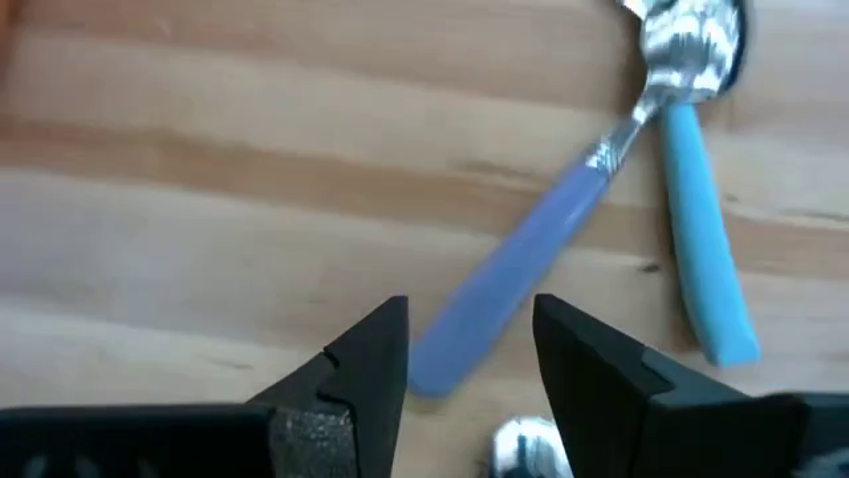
[request] Of the two ends of the x-interval covering the lavender-handled spoon seen at (532, 252) and the light-blue-handled spoon seen at (697, 252), which, right or left, is set by the light-blue-handled spoon seen at (697, 252)?
A: right B: left
[reply] A
[request] From the camera's view, is the claim 'the light-blue-handled spoon seen at (697, 252) is not right of the lavender-handled spoon seen at (532, 252)' mistaken?
A: no B: yes
[reply] B
